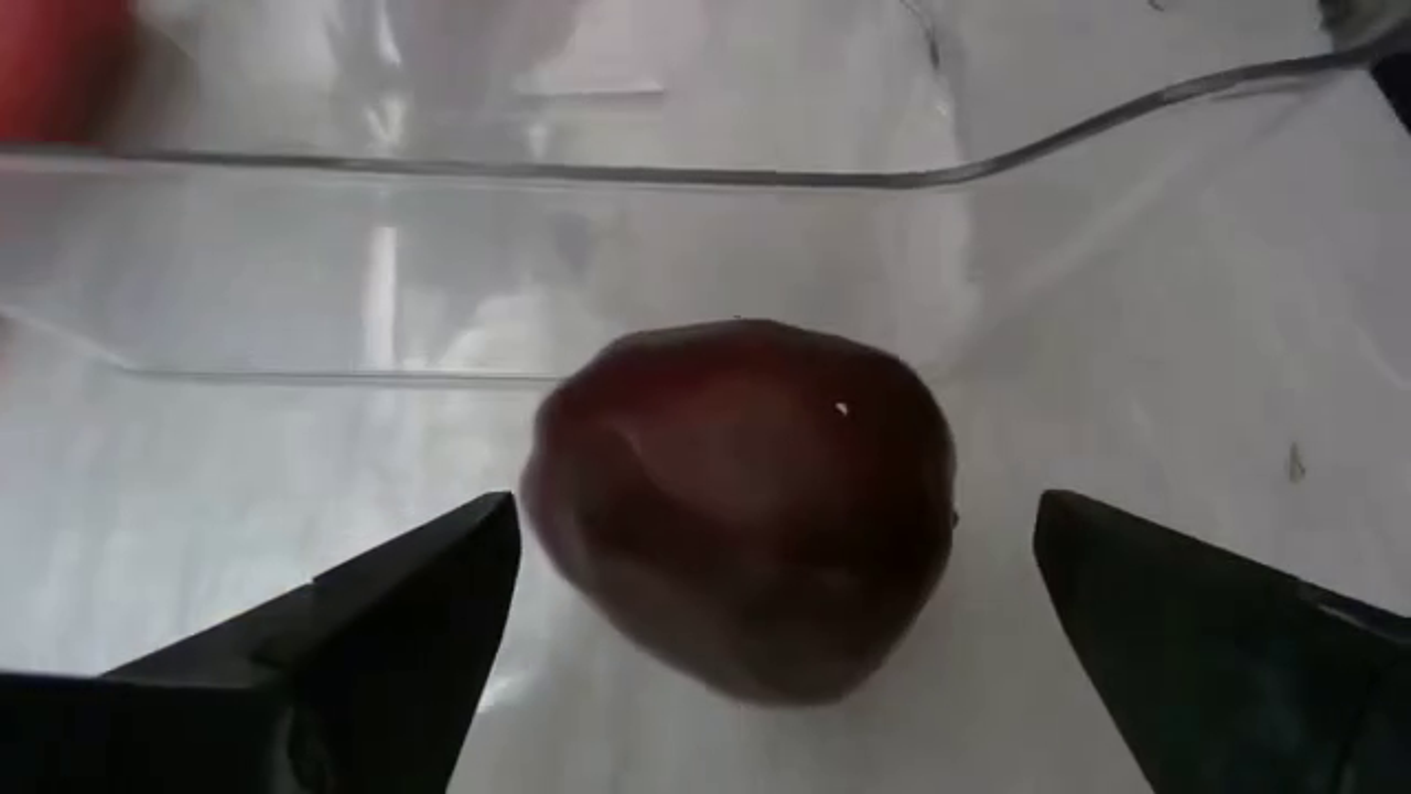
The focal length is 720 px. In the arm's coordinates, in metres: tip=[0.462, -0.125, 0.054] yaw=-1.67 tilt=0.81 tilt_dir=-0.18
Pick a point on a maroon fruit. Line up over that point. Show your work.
Maroon fruit: at (737, 481)
Spot straight below the gripper: (778, 528)
Gap right in the image ~ -0.008 m
Gap up in the image ~ 0.002 m
Image right, in the arm's axes = (cos(yaw), sin(yaw)) = (cos(-1.67), sin(-1.67)) = (-0.099, -0.995)
Image up, in the arm's axes = (-sin(yaw), cos(yaw)) = (0.995, -0.099)
Move = gap right * image right + gap up * image up = -0.008 * (-0.099, -0.995) + 0.002 * (0.995, -0.099) = (0.003, 0.008) m
Target = tip + move = (0.462, -0.125) + (0.003, 0.008) = (0.465, -0.117) m
Distance to move = sqrt(0.003**2 + 0.008**2) = 0.009 m
Lined up already (within 0.02 m)? 0.009 < 0.02, so yes
